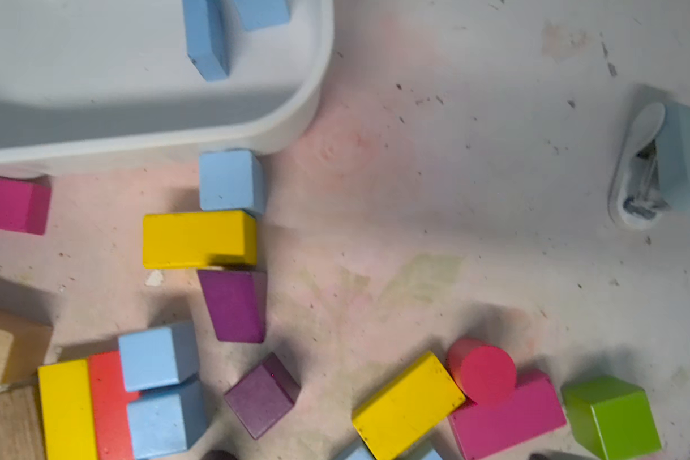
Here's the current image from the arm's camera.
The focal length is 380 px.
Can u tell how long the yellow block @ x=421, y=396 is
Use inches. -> It's about 2.3 in long.
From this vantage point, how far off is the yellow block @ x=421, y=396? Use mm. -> That's 216 mm.
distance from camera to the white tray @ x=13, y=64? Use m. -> It's roughly 0.250 m from the lens.
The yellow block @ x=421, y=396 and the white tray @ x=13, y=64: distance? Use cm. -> About 32.4 cm.
